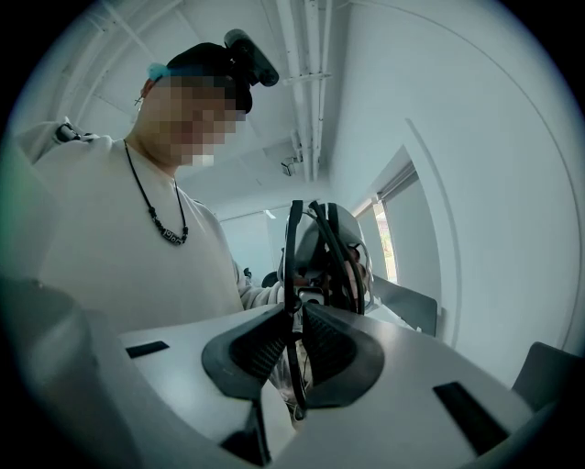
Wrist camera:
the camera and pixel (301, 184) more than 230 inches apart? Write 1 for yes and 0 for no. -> 0
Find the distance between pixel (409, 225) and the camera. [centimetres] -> 87.0 centimetres
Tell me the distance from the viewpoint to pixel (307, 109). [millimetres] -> 1272 millimetres
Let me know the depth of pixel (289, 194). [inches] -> 113.1 inches
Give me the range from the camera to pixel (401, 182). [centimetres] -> 84.7 centimetres
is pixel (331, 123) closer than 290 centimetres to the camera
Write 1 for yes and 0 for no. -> 1
